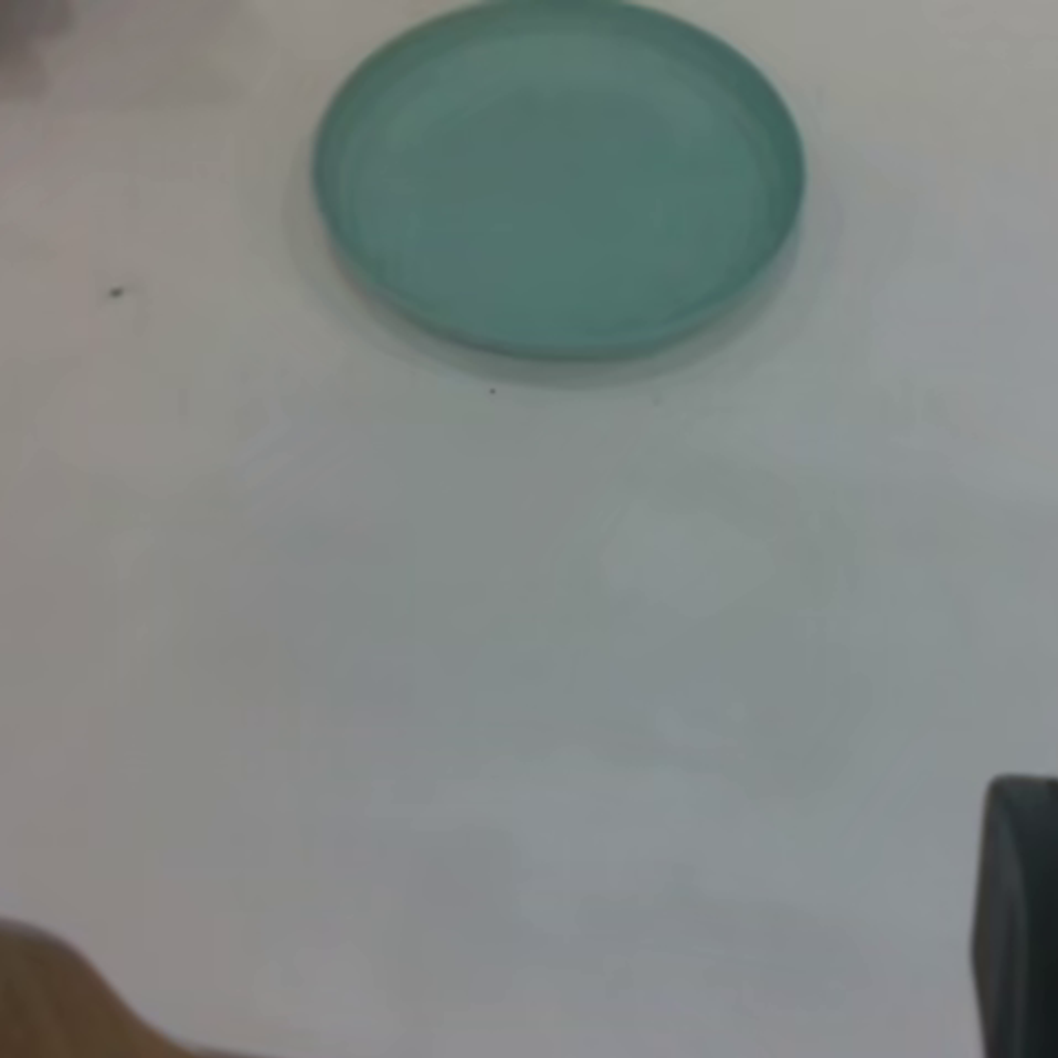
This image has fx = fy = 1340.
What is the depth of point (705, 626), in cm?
47.8
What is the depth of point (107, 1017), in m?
0.402
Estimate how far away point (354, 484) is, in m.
0.502
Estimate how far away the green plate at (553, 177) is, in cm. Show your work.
Actual span ≈ 20.6 cm
Edge pixels: (314, 178), (802, 178)
Apparent span = 802 − 314 = 488 px
Distance from the camera = focal length × actual span ÷ apparent span = 1340 × 20.6 ÷ 488 = 56.6 cm
